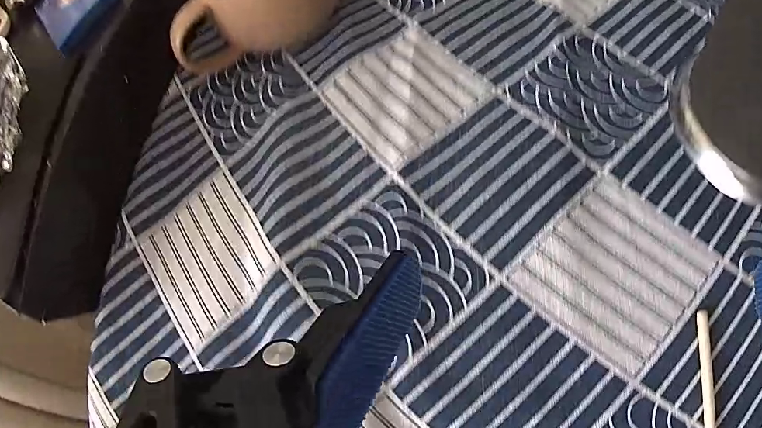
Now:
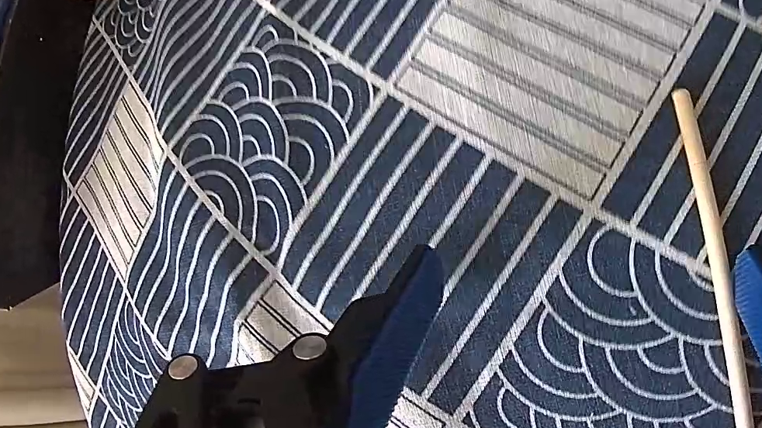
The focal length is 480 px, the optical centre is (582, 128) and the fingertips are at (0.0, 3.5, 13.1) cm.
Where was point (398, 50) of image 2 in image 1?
[511, 253]
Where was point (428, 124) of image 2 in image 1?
[531, 311]
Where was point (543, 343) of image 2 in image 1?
out of view
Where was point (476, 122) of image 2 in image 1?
[565, 316]
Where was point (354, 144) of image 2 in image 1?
[471, 313]
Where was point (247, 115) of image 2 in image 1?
[369, 262]
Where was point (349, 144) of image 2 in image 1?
[466, 312]
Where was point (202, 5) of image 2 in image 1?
[319, 141]
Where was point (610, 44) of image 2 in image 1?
[657, 280]
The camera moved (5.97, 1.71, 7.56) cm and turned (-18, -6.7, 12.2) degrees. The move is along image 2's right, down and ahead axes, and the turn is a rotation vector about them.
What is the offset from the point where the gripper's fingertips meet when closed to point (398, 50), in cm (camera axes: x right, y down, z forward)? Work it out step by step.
In image 1: (511, 253)
Lens distortion: small
Corrected for the turn = (511, 253) rotated by (18, 6.7, -12.2) degrees = (580, 106)
Shift in x = 580 - 398 = 182 px
Pixels from centre = 580 - 582 = -2 px
Depth = (focal length · move right - pixels from centre · move ahead) / shift = (480 · 5.97 - (-2) · 7.56) / 182 = (2865.6 - (-15.12)) / 182 = 2880.72 / 182 = 15.8 cm
Right of the camera ≈ -6.5 cm
Down from the camera ≈ -2.8 cm
Offset = (right, down, depth) - fingertips = (-6.5, -2.8, 15.8) - (0.0, 3.5, 13.1) = (-6.5, -6.3, 2.7) cm
Between the fingers? no
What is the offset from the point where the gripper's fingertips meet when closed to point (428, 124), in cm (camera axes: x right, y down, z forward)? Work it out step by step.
In image 1: (531, 311)
Lens distortion: small
Corrected for the turn = (531, 311) rotated by (18, 6.7, -12.2) degrees = (611, 153)
Shift in x = 611 - 428 = 183 px
Pixels from centre = 611 - 582 = 29 px
Depth = (focal length · move right - pixels from centre · move ahead) / shift = (480 · 5.97 - 29 · 7.56) / 183 = (2865.6 - 219.24) / 183 = 2646.36 / 183 = 14.5 cm
Right of the camera = (x - centre x) · depth / focal length = (428 - 582) · 14.5 / 480 = -4.7 cm
Down from the camera = (y - centre y) · depth / focal length = (124 - 128) · 14.5 / 480 = -0.1 cm
Offset = (right, down, depth) - fingertips = (-4.7, -0.1, 14.5) - (0.0, 3.5, 13.1) = (-4.7, -3.6, 1.4) cm
Between the fingers? no
